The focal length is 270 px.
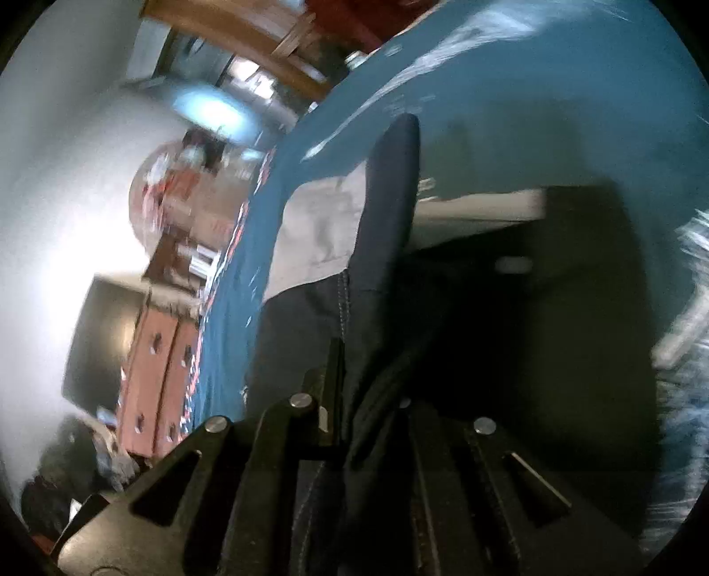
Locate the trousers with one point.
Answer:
[390,213]

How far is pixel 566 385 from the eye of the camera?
8.7 centimetres

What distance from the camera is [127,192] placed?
4.880 ft

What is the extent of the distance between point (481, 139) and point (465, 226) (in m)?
0.094

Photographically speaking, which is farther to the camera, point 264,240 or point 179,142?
point 179,142

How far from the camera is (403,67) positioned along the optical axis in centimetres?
38.3

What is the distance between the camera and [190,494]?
0.040m

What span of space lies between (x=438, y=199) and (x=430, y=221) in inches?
1.00

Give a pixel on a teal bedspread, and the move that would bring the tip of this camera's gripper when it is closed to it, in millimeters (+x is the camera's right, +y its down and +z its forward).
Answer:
(532, 89), offset (161, -209, 25)

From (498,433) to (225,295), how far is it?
0.674 metres

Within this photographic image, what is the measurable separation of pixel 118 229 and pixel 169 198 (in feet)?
1.661

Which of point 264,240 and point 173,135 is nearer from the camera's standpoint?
point 264,240

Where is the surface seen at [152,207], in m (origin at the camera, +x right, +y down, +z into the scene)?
(-1.330, -0.517, 1.443)

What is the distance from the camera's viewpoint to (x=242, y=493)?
44 millimetres

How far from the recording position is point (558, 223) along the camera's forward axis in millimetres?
116

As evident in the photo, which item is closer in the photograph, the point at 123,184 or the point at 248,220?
the point at 248,220

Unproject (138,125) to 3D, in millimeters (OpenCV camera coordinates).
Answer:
(-1928, -1454, 1618)

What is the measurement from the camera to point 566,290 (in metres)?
0.102

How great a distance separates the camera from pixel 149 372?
1.081m
